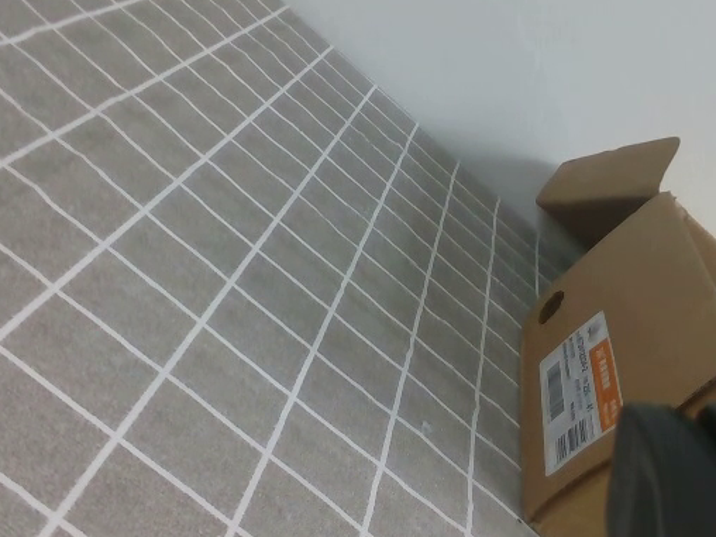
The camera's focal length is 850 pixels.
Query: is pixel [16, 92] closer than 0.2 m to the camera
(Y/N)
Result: N.
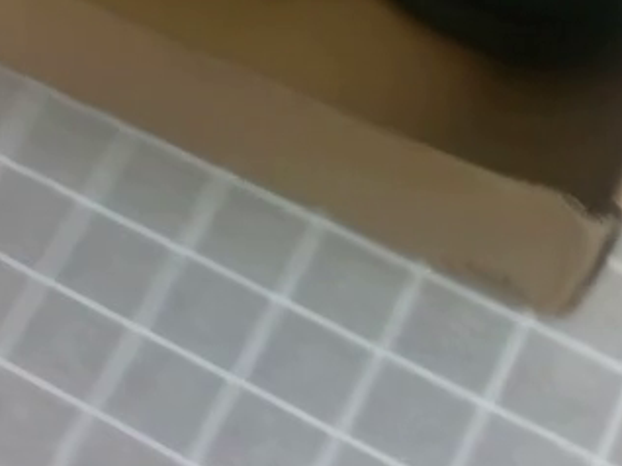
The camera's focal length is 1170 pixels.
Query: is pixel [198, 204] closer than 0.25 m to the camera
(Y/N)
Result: N.
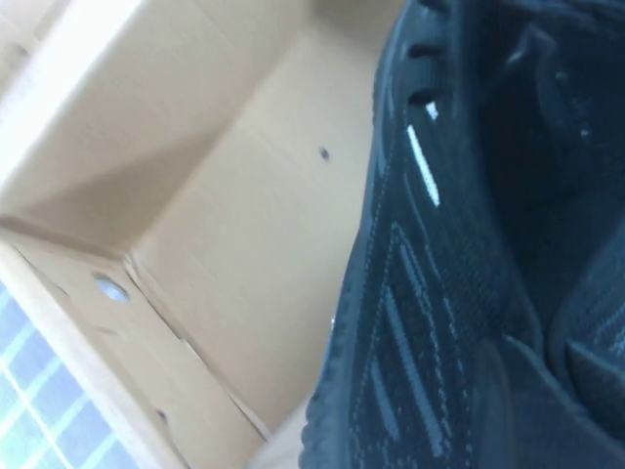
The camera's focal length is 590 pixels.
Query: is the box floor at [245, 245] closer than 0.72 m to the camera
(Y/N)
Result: Y.
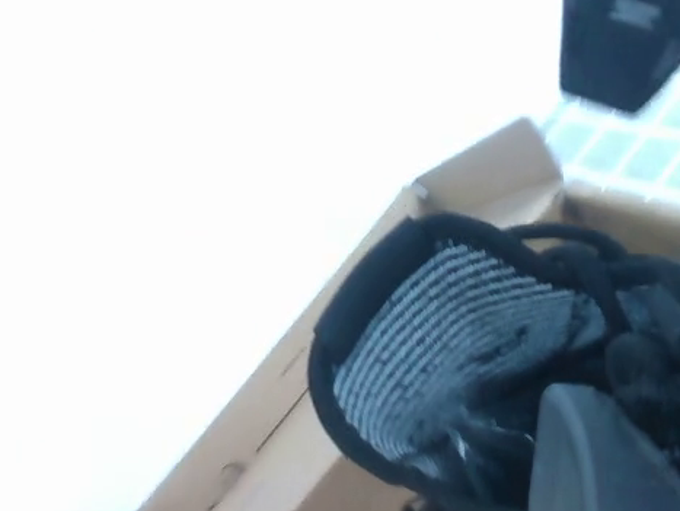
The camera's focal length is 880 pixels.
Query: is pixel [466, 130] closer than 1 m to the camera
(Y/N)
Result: Y.
